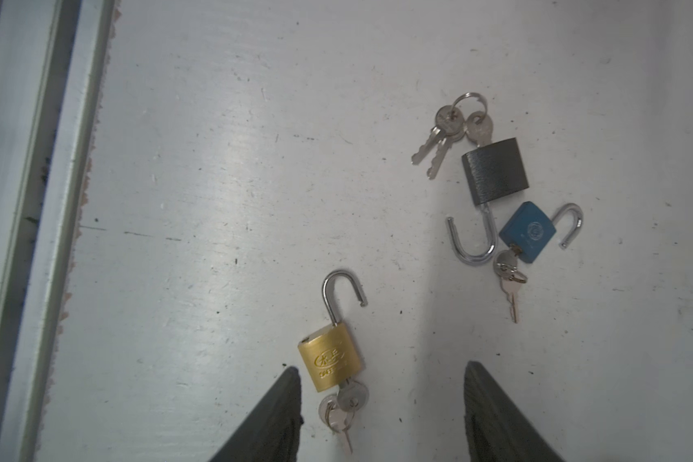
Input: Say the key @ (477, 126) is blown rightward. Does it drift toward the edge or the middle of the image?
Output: the edge
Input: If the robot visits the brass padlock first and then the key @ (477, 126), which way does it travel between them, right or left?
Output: right
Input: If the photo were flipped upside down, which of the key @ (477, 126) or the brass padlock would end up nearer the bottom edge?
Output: the key
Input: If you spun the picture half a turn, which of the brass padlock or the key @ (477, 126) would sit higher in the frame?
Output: the brass padlock
